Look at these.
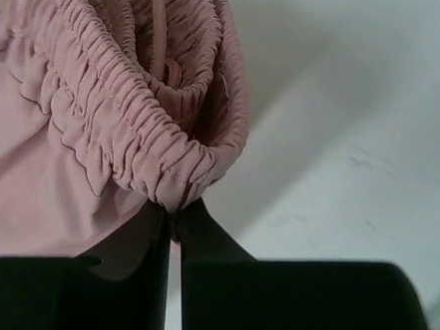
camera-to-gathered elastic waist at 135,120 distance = 5 inches
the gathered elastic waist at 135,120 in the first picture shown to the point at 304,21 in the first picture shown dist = 9 inches
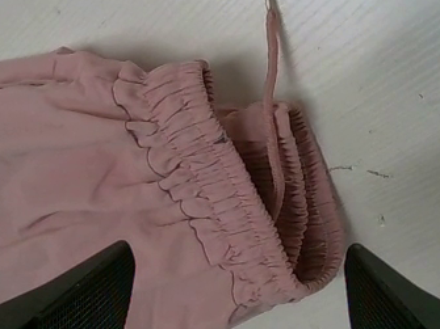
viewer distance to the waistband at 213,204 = 10 inches
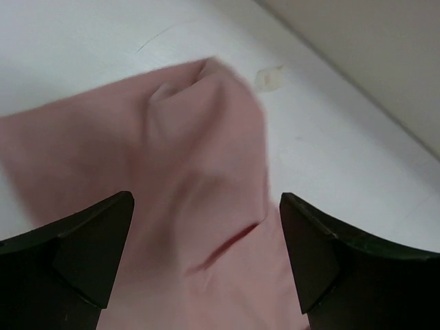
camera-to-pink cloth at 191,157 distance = 10 inches
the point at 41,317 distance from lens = 3 inches
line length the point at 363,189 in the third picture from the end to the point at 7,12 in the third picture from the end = 11 inches
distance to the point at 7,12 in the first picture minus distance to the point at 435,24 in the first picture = -5 inches
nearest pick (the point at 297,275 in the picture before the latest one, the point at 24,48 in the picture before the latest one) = the point at 297,275 in the picture before the latest one
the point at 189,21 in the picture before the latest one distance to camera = 11 inches
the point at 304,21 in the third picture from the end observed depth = 11 inches
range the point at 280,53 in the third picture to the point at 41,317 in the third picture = 10 inches
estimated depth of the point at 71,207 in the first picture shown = 6 inches
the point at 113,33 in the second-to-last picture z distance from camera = 12 inches
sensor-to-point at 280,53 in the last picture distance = 10 inches
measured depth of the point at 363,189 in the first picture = 13 inches
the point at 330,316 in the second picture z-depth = 12 inches
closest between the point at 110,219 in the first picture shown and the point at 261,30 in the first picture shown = the point at 110,219 in the first picture shown
